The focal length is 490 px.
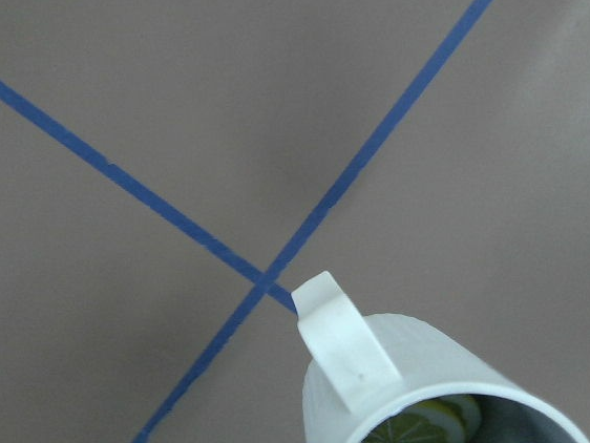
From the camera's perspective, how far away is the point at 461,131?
340 millimetres

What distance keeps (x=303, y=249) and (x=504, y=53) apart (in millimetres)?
191

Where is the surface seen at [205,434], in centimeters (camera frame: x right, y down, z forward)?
(-6.6, 15.5, 35.3)

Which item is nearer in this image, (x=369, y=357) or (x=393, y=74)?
(x=369, y=357)

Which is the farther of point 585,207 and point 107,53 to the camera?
point 585,207

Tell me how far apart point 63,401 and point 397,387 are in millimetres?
275

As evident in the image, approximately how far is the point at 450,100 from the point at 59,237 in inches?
11.10

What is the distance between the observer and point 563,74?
341 millimetres

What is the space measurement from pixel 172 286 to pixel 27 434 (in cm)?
15.1

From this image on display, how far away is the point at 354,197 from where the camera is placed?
0.340 meters

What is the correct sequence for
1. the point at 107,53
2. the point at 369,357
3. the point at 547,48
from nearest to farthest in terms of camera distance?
the point at 369,357 < the point at 107,53 < the point at 547,48

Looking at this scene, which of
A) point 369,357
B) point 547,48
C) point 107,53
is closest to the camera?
point 369,357

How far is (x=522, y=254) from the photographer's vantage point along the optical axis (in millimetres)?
355

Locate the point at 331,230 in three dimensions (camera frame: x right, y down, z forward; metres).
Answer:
(0.025, 0.006, 0.341)

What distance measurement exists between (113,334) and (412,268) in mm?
215

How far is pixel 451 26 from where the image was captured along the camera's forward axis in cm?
33.1

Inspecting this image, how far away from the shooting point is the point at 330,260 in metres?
0.344

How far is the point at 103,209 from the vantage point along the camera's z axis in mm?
327

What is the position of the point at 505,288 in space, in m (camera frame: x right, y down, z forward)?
(0.153, 0.049, 0.358)

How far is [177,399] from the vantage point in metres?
0.348

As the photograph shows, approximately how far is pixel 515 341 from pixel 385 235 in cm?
12.9

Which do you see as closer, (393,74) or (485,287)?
(393,74)

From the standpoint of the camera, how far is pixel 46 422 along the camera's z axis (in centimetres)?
34.3
